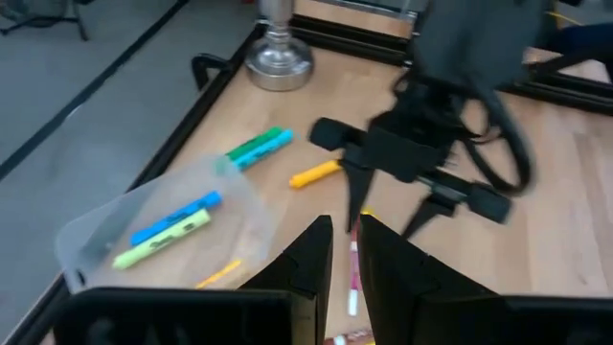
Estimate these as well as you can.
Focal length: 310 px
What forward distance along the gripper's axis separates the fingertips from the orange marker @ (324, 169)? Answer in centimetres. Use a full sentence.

Along the tool axis, the orange marker @ (324, 169) sits beyond the tool tip by 34.0 cm.

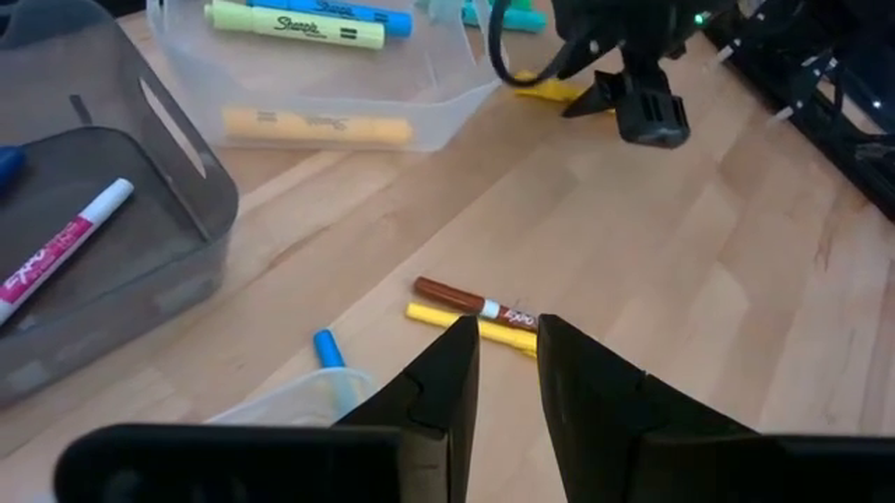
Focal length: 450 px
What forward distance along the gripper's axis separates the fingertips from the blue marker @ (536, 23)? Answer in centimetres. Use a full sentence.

Along the tool axis, the blue marker @ (536, 23) sits beyond the tool tip by 38.8 cm.

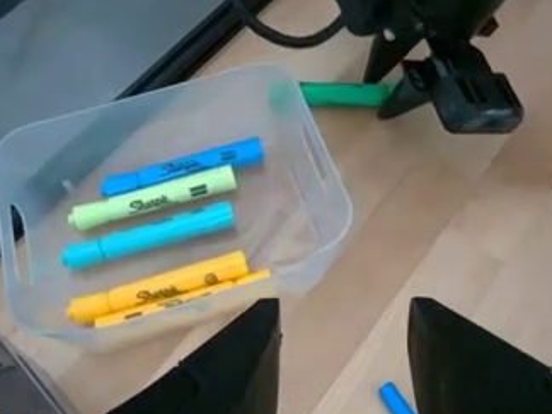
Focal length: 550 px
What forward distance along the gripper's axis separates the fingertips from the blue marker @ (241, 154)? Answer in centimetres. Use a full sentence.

Along the tool axis, the blue marker @ (241, 154) sits beyond the tool tip by 30.4 cm.

